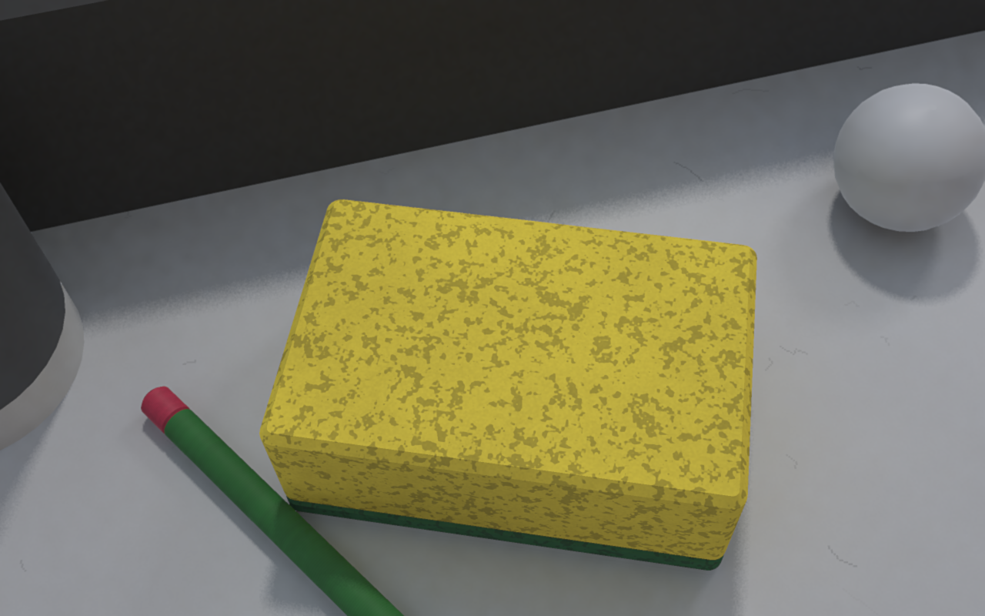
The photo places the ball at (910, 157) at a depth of 11 inches.
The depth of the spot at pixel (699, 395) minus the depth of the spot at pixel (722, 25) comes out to -3 inches.
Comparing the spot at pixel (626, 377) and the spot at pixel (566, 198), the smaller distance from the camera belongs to the spot at pixel (626, 377).
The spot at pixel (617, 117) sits 13 inches from the camera.
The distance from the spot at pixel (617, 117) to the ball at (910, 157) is 4 inches.
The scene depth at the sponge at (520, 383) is 10 inches.
